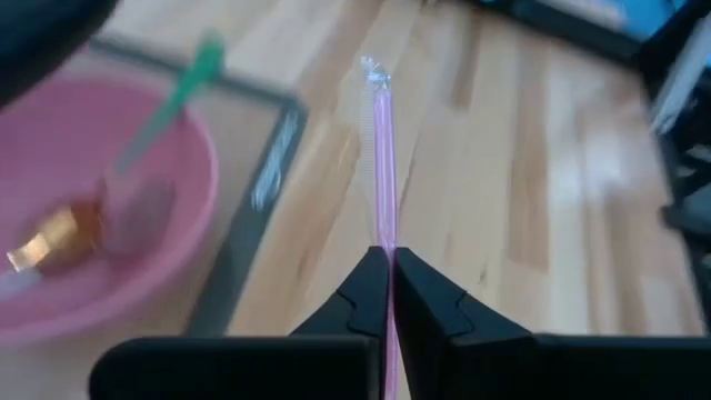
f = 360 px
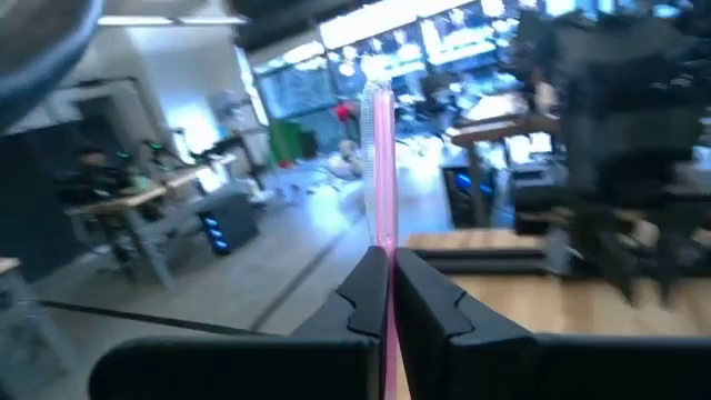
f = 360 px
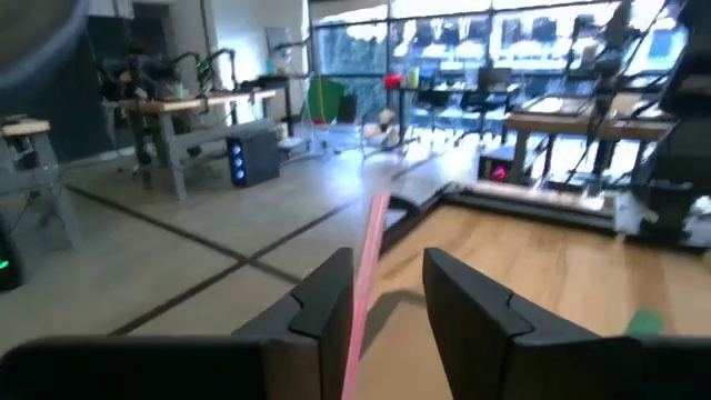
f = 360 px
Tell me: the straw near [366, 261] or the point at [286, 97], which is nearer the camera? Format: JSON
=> {"result": "straw near [366, 261]"}
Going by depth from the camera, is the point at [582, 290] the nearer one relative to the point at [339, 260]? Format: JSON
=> {"result": false}
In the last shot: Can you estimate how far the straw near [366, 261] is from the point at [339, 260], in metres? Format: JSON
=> {"result_m": 0.057}
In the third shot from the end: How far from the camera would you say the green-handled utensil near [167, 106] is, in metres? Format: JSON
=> {"result_m": 0.213}
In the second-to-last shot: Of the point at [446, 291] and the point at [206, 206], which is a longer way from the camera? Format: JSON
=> {"result": "point at [206, 206]"}
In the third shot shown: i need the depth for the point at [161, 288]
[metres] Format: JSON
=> {"result_m": 1.995}
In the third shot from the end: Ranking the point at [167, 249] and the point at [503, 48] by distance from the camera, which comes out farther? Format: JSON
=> {"result": "point at [503, 48]"}
